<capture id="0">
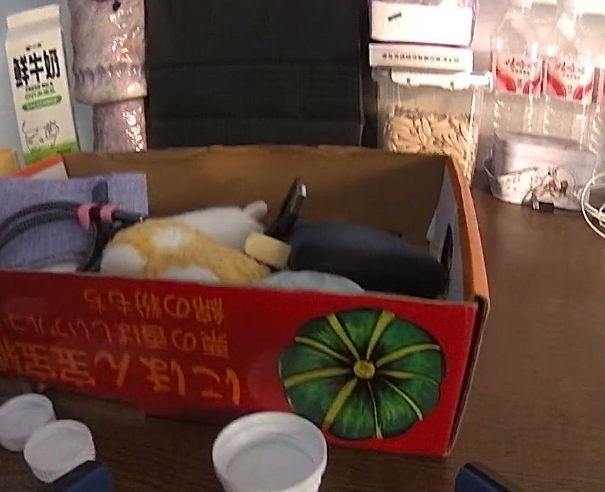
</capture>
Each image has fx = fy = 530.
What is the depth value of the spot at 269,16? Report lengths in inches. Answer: 21.0 inches
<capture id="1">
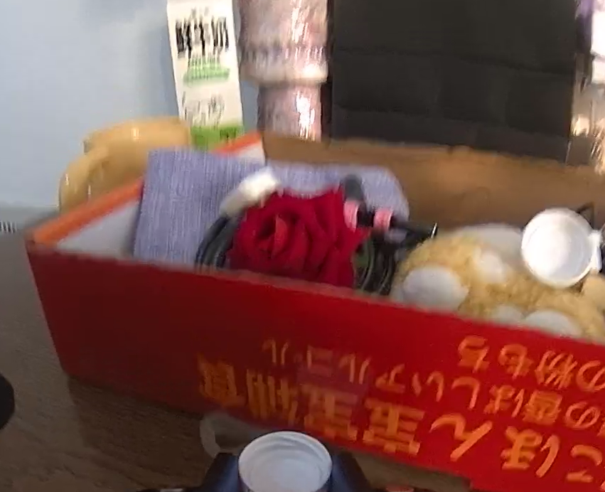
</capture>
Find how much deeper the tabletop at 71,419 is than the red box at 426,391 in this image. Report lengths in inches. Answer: 2.1 inches
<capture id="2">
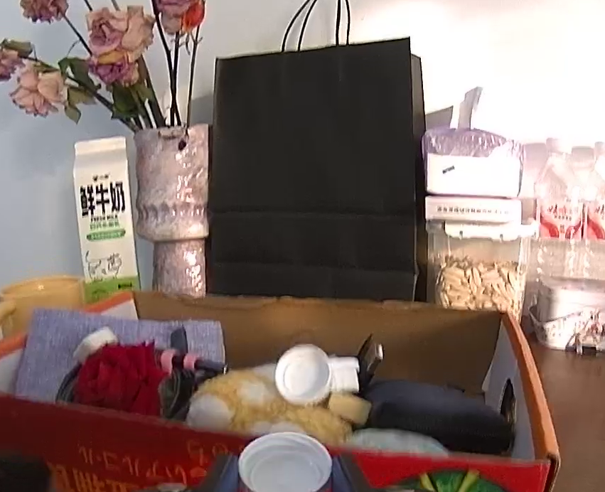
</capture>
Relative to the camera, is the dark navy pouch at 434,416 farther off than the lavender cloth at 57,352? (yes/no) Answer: no
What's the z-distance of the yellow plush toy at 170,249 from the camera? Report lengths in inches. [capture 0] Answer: 9.9 inches
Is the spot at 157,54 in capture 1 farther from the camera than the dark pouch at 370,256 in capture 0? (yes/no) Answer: yes
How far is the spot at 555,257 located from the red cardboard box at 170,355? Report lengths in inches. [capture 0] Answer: 12.3 inches
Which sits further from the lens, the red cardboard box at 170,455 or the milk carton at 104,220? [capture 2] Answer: the milk carton
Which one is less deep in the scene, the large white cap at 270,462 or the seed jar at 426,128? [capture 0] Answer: the large white cap
